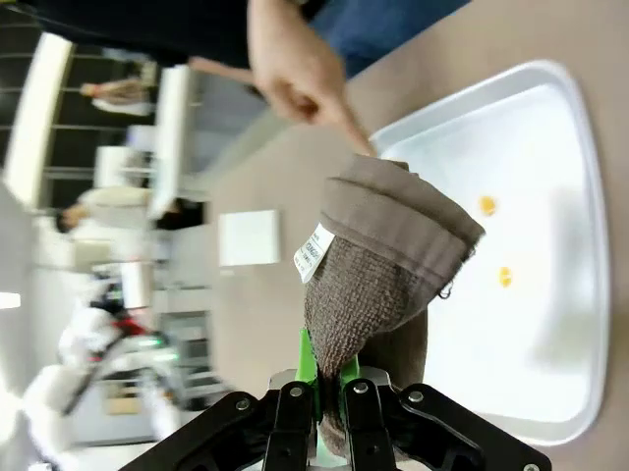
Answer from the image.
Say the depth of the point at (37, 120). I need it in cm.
That's 383.1 centimeters.

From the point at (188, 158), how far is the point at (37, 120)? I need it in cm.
They're about 407.0 centimeters apart.

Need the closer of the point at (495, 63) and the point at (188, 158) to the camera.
The point at (495, 63) is nearer.

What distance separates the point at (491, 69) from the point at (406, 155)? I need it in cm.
roughly 15.6 centimeters

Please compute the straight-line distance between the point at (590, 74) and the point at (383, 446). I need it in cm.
~34.8 centimeters

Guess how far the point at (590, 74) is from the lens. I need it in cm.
Approximately 23.1 centimeters.

